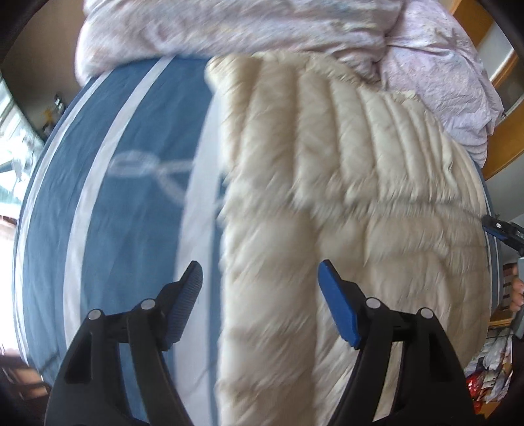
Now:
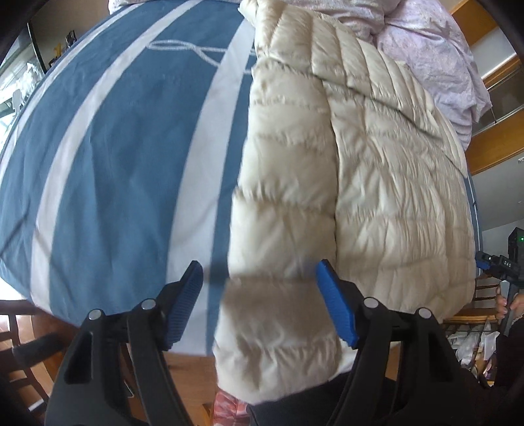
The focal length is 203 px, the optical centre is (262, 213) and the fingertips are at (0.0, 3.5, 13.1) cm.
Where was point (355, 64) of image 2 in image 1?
[358, 152]
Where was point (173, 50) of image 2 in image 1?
[134, 178]
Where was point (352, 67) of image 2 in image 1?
[355, 161]
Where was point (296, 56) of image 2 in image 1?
[273, 185]
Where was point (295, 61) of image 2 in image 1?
[271, 195]
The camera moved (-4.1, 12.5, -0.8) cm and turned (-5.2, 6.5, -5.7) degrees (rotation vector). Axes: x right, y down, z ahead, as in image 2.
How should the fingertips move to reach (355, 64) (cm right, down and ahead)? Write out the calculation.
Same point in image 1: (358, 152)
Lens distortion: too large to triangulate
Depth by eye ≈ 18.3 cm
Right of the camera ≈ 11.8 cm
Down from the camera ≈ -18.7 cm
From the fingertips = (right, down, depth) − fingertips = (11.8, -18.7, 18.3) − (0.0, 3.5, 13.1) = (11.8, -22.2, 5.2) cm
Between the fingers? no
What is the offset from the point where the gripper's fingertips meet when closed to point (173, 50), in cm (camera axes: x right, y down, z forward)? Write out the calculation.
Same point in image 1: (134, 178)
Lens distortion: too large to triangulate
Depth by eye ≈ 14.6 cm
Right of the camera ≈ -9.3 cm
Down from the camera ≈ -17.1 cm
From the fingertips = (right, down, depth) − fingertips = (-9.3, -17.1, 14.6) − (0.0, 3.5, 13.1) = (-9.3, -20.6, 1.5) cm
Between the fingers? no
